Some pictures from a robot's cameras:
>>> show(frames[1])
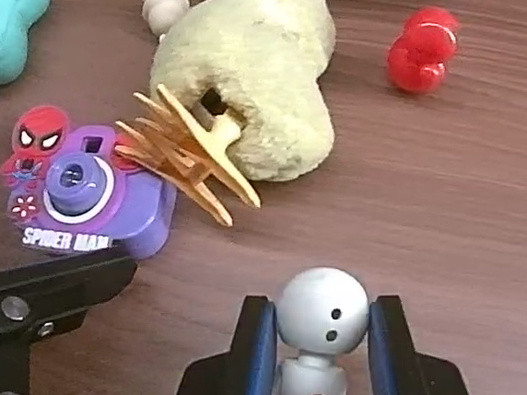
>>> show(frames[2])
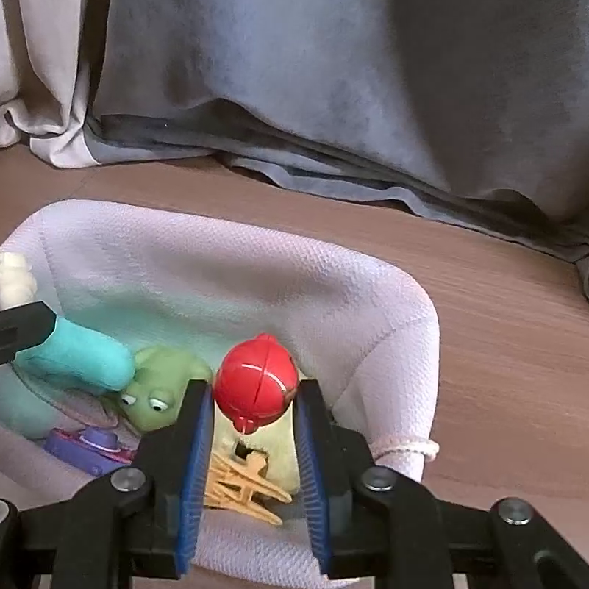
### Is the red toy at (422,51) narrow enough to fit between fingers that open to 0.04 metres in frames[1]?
yes

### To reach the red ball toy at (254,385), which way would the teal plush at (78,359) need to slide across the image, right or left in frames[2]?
right

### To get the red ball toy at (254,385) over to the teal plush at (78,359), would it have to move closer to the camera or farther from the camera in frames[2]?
farther

